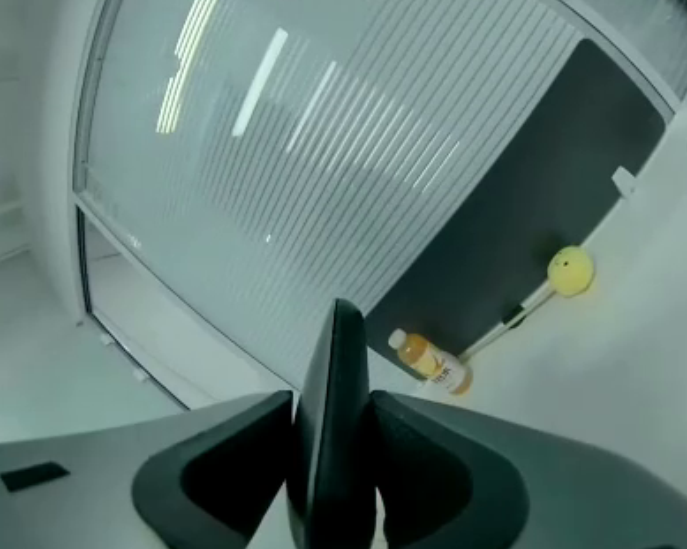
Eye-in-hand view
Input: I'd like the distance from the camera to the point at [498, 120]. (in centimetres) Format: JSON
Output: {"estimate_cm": 40.1}
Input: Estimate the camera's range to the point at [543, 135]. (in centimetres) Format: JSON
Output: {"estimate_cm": 36.7}
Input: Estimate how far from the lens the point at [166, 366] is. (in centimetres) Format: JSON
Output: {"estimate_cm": 164.5}
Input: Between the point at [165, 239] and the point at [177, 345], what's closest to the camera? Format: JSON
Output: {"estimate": "point at [165, 239]"}
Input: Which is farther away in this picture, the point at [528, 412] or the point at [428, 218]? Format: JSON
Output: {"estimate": "point at [428, 218]"}
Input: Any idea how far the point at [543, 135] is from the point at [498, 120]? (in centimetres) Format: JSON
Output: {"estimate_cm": 8.1}
